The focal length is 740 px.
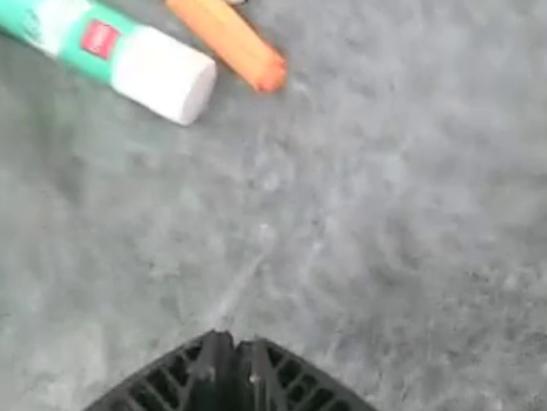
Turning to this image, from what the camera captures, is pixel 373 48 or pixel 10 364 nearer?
pixel 10 364

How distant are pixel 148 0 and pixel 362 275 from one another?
0.339ft

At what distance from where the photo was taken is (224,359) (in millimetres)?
127

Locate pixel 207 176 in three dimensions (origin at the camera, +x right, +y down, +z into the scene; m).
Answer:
(-0.018, -0.008, 0.205)

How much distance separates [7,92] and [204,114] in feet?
0.182

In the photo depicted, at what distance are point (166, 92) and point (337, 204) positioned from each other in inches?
2.17

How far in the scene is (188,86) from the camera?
0.656 feet

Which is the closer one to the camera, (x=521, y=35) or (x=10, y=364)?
(x=10, y=364)

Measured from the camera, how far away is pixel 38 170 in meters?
0.205

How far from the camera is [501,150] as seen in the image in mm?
209

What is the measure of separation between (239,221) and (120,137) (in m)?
0.041

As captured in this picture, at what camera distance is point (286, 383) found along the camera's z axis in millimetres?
122

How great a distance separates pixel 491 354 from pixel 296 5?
115 mm

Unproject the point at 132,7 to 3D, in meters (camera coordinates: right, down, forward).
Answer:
(-0.042, -0.058, 0.223)

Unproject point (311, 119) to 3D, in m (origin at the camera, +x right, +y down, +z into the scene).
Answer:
(0.011, -0.025, 0.212)

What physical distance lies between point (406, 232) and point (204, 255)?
55mm

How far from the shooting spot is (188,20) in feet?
0.705

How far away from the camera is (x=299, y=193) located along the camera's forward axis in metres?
0.204

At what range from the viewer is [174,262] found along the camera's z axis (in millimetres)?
197

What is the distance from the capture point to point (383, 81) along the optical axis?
0.216 m

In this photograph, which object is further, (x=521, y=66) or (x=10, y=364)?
(x=521, y=66)
